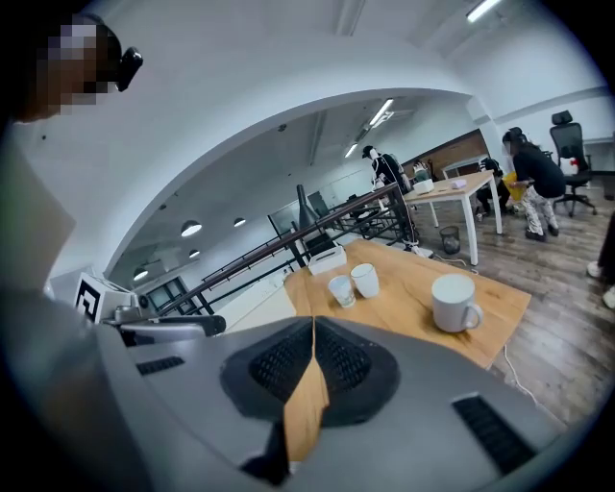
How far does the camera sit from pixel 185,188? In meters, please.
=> roughly 2.882 meters
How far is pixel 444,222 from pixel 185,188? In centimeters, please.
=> roughly 576.1 centimeters
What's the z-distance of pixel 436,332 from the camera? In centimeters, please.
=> roughly 21.5 centimeters
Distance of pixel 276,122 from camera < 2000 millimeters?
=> yes
